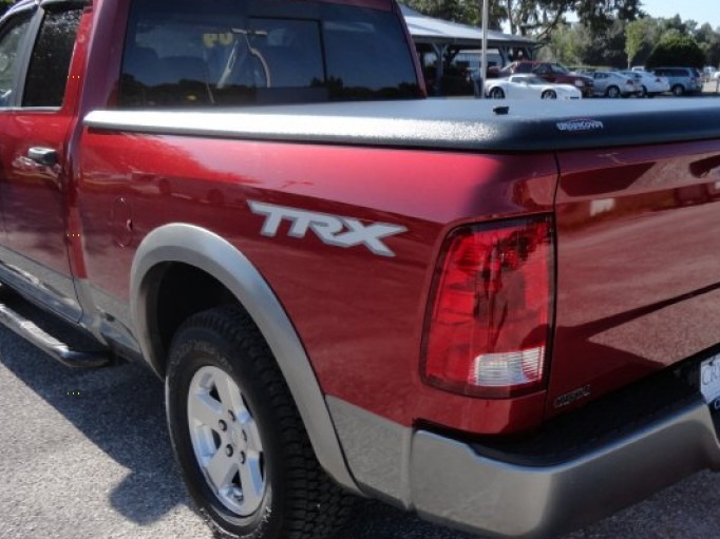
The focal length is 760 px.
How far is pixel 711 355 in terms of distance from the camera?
7.27 ft

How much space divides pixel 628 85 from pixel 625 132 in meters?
37.7

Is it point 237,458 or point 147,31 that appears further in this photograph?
point 147,31

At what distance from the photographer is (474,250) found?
64.0 inches

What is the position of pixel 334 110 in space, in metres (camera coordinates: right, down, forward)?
(-0.09, -0.56, 2.68)

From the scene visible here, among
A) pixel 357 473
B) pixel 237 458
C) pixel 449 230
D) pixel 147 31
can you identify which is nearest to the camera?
pixel 449 230

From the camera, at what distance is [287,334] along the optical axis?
208 centimetres

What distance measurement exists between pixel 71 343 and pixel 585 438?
10.3ft

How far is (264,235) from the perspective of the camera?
6.93 ft

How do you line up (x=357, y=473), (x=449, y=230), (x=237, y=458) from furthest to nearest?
(x=237, y=458) > (x=357, y=473) > (x=449, y=230)

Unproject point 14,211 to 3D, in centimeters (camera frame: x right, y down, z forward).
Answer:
(-159, -27, 359)

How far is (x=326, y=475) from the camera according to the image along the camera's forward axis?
2.24m

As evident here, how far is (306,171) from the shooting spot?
6.54ft

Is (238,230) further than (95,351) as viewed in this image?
No

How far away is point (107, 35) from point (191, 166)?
0.99 metres

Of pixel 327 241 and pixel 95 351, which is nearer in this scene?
pixel 327 241

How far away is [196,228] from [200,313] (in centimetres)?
30

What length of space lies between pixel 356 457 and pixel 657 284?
911 millimetres

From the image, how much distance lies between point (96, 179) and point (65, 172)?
10.7 inches

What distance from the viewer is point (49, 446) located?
343 centimetres

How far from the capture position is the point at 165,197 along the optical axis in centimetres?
251

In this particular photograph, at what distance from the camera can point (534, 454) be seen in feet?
5.64

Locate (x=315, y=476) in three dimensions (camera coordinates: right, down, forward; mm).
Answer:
(-129, 602, 2225)
